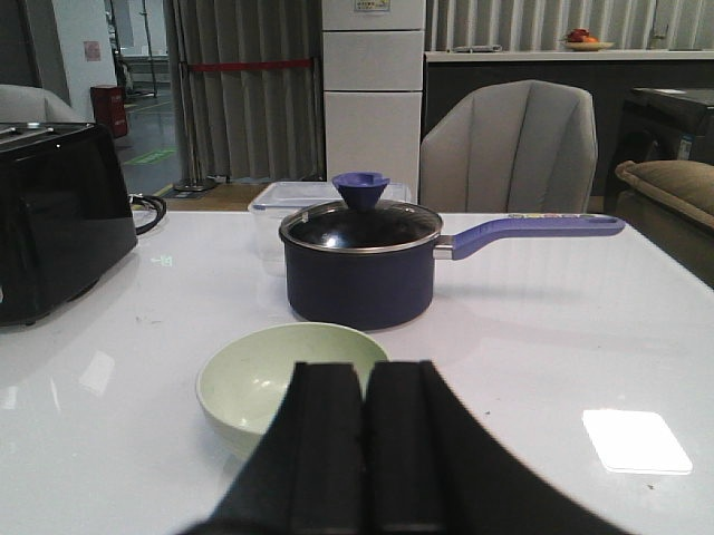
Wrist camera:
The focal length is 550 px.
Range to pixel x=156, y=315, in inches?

About 23 in.

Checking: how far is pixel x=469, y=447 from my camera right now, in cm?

About 9 cm.

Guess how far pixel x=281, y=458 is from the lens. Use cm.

About 9 cm.

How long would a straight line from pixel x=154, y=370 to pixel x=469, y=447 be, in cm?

About 45 cm.

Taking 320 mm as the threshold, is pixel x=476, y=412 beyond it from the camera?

Yes.

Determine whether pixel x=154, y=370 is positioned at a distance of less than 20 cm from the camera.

No.

